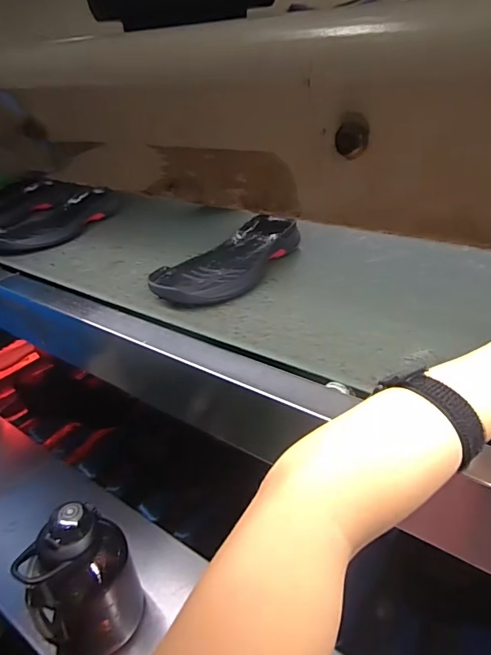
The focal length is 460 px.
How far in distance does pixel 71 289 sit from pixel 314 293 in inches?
14.11

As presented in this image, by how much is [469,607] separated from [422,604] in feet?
0.216

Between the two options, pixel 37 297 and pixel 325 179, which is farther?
pixel 37 297

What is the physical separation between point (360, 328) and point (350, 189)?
39.0 centimetres

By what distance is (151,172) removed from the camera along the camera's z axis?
0.800 ft

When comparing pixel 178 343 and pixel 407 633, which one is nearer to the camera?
pixel 178 343

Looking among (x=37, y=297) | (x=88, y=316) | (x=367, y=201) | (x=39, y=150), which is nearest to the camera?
(x=367, y=201)

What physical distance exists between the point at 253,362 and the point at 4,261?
1.835 feet

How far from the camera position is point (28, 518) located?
0.872 m

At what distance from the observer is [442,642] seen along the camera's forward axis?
64.0cm

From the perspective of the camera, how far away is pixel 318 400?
436 mm

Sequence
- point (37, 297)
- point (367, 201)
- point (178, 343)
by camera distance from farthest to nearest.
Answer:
point (37, 297) > point (178, 343) > point (367, 201)

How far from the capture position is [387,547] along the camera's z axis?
69.8cm

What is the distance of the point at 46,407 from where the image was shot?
1246 millimetres

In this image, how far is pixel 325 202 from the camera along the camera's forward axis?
192mm

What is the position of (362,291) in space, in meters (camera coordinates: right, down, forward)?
(0.162, -0.051, 0.639)

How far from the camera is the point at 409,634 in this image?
2.121 feet

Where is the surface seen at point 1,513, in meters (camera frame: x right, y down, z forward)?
(-0.470, 0.359, 0.886)

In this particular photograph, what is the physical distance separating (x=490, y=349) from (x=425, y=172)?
0.212 meters

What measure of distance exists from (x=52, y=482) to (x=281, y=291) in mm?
632

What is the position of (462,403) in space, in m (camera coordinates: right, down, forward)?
(0.130, 0.046, 0.276)

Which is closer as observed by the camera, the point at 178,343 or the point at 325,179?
the point at 325,179

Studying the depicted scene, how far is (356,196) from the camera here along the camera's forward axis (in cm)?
18.3
